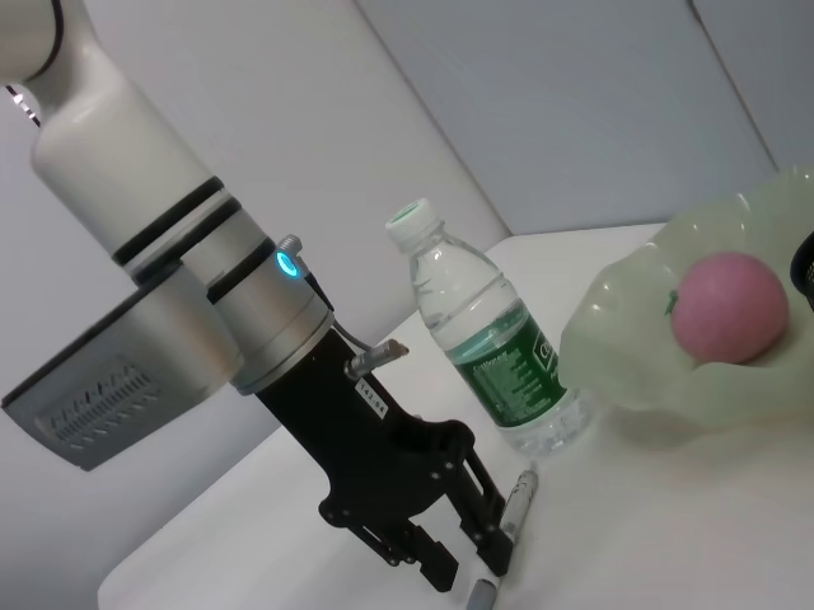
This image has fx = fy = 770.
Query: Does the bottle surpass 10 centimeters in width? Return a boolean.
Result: False
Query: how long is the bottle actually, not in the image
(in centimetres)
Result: 17.8 centimeters.
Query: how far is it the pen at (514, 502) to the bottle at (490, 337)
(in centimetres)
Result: 9.8 centimeters.
